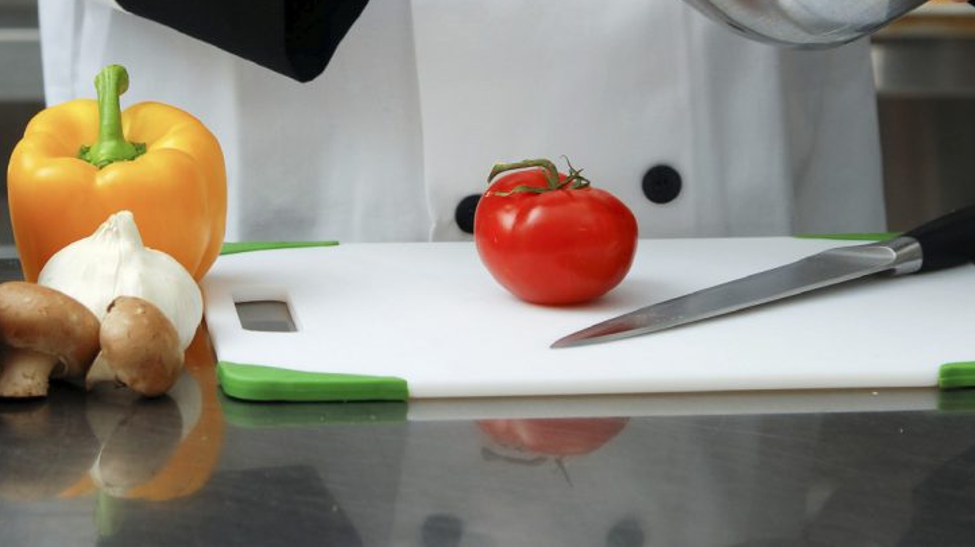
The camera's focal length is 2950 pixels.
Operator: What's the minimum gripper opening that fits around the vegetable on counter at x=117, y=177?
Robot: Maybe 0.3 ft.
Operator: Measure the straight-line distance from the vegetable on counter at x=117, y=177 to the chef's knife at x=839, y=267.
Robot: roughly 1.0 ft
